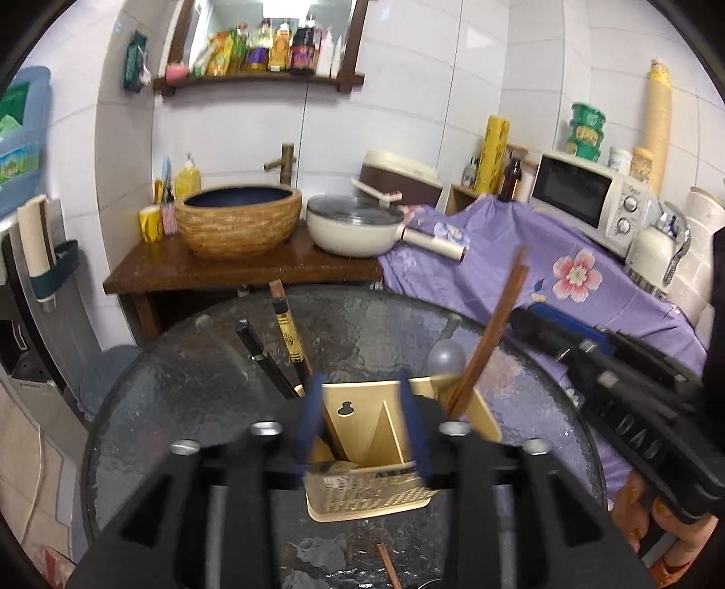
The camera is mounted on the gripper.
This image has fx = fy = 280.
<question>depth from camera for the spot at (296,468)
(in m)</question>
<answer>0.067 meters</answer>
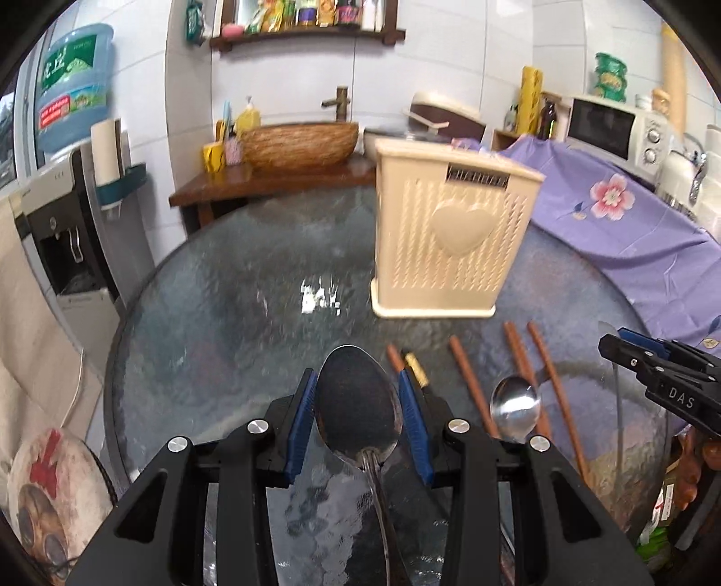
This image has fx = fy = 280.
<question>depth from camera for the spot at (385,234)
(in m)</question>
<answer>0.216 meters</answer>
